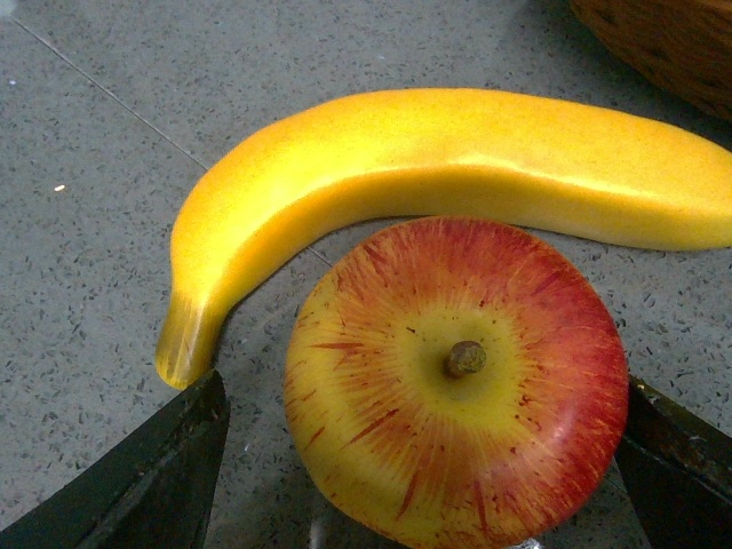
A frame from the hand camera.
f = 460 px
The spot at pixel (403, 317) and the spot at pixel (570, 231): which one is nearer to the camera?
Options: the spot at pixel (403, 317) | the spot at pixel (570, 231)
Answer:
the spot at pixel (403, 317)
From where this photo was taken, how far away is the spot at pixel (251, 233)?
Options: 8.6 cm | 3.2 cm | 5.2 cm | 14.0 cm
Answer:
14.0 cm
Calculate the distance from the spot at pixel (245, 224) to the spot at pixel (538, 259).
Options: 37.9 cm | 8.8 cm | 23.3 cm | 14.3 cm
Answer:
8.8 cm
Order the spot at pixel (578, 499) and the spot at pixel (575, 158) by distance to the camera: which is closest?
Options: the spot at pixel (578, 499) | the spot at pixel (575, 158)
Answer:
the spot at pixel (578, 499)
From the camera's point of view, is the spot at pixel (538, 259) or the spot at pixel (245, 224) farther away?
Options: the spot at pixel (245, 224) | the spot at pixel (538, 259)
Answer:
the spot at pixel (245, 224)
